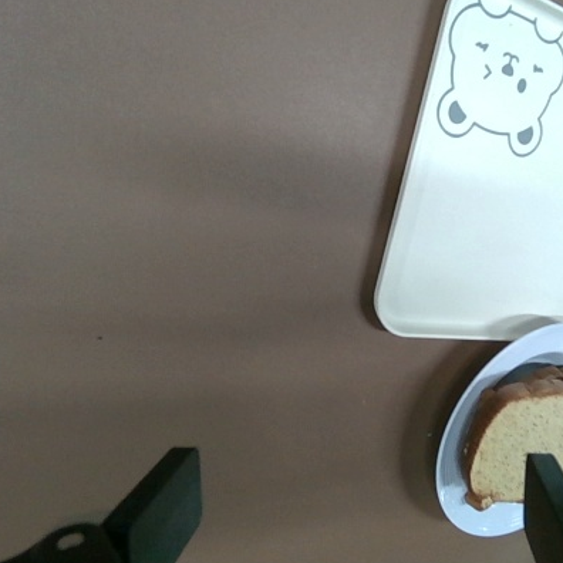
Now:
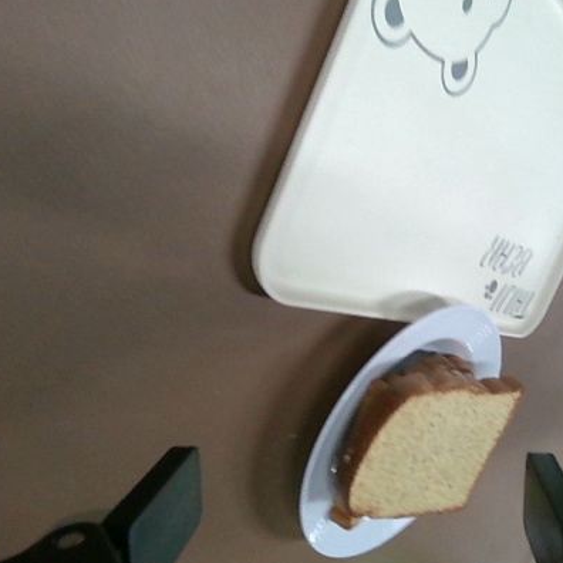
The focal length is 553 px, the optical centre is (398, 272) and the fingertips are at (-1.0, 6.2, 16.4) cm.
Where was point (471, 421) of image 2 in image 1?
out of view
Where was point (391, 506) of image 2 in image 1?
[511, 492]
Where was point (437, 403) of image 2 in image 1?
[535, 406]
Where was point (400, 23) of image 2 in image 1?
[463, 119]
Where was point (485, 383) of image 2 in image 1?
out of view
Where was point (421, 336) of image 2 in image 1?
[526, 351]
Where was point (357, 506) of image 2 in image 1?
[479, 490]
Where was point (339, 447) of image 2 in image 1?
[461, 443]
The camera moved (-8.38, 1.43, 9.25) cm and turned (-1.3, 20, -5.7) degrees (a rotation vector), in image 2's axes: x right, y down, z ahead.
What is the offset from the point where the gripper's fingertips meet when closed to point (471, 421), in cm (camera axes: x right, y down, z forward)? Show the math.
Match in image 1: out of view, so can't triangulate
Estimated depth ≈ 39.7 cm
Right of the camera = (x − centre x) × depth / focal length = (471 − 398) × 39.7 / 553 = 5.2 cm
Down from the camera = (y − centre y) × depth / focal length = (421 − 272) × 39.7 / 553 = 10.7 cm
Offset = (right, down, depth) − fingertips = (5.2, 10.7, 39.7) − (-1.0, 6.2, 16.4) = (6.2, 4.5, 23.3) cm
Between the fingers? no
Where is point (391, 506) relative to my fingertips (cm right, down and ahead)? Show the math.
Match in image 1: (511, 492)
Lens distortion: small
Corrected for the turn = (511, 492) rotated by (1.3, -20, 5.7) degrees = (294, 477)
Parallax in x = 294 − 391 = -97 px
Pixels from centre = 294 − 398 = -104 px
Depth = (focal length × move right − pixels from centre × move ahead) / parallax = (553 × (-8.38) − (-104) × 9.25) / (-97) = (-4634.14 − (-962)) / (-97) = -3672.14 / (-97) = 37.9 cm
Right of the camera ≈ -0.5 cm
Down from the camera ≈ 16.2 cm
Offset = (right, down, depth) − fingertips = (-0.5, 16.2, 37.9) − (-1.0, 6.2, 16.4) = (0.5, 10.0, 21.5) cm
Between the fingers? no
